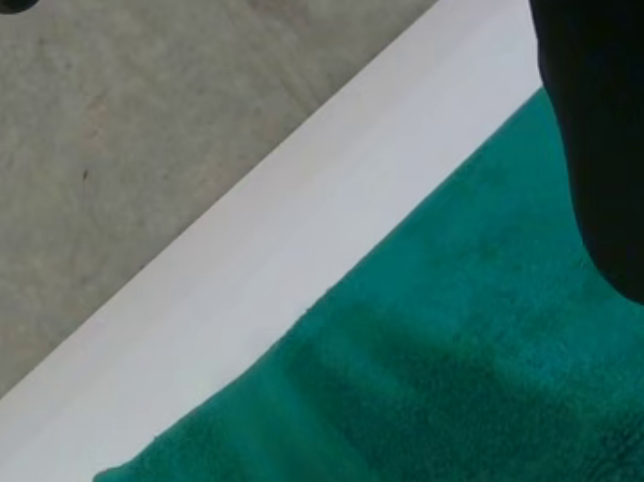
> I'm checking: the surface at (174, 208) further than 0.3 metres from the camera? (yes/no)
Yes
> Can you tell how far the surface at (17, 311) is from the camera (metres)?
Around 0.613 metres.
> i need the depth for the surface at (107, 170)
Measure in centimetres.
62.4 centimetres from the camera.
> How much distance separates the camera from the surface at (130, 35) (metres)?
Around 0.613 metres.
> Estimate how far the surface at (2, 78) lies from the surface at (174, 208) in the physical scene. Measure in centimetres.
Somewhere around 19.1 centimetres.
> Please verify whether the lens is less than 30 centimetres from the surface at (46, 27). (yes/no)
No
